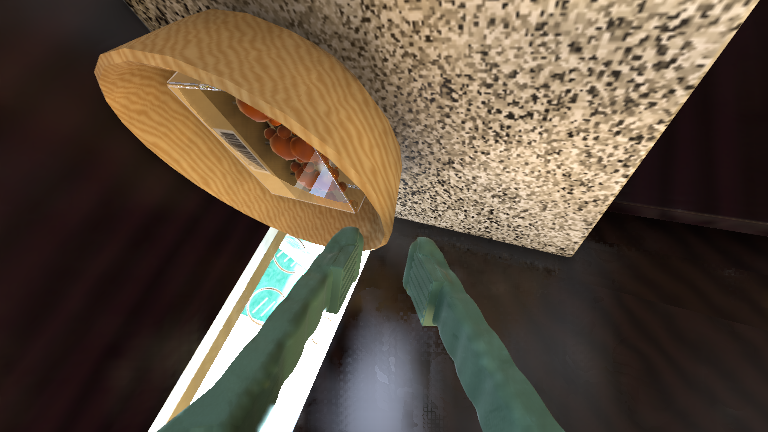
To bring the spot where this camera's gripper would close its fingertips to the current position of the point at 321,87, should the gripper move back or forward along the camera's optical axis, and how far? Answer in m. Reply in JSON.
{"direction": "back", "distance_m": 0.043}

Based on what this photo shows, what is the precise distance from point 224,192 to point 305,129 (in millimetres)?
170

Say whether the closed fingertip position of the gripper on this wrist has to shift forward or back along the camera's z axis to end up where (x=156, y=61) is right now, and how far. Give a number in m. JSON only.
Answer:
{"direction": "back", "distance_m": 0.060}

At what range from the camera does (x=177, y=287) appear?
0.890 feet

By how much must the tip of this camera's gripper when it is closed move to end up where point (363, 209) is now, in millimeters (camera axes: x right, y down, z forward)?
(-16, -30, 68)

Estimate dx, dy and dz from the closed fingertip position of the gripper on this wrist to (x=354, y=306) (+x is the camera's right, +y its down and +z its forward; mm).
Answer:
(-30, 68, 135)

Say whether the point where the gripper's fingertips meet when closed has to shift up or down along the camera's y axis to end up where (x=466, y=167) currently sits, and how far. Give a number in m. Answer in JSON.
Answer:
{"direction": "up", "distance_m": 0.058}

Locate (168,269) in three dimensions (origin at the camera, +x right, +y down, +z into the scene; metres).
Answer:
(-0.184, 0.046, 0.260)

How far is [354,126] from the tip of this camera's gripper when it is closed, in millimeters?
76

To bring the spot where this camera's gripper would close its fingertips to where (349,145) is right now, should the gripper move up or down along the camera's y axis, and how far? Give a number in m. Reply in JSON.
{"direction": "up", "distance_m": 0.055}

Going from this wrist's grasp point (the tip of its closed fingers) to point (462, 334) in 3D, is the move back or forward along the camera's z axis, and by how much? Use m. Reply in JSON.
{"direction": "back", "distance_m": 0.059}

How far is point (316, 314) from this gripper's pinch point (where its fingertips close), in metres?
0.062

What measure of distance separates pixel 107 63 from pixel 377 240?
0.156 m

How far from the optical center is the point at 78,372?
0.713ft

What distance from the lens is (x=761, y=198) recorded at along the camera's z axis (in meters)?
0.230

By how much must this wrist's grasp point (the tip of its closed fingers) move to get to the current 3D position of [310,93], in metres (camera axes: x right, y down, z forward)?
(-0.030, -0.075, -0.048)

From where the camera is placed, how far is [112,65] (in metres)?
0.129

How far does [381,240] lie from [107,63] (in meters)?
0.154

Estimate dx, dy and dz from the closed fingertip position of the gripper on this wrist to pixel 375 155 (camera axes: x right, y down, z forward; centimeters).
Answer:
(-0.4, -5.4, -2.7)

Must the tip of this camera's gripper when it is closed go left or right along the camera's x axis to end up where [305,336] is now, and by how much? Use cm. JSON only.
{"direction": "left", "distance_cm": 2.9}
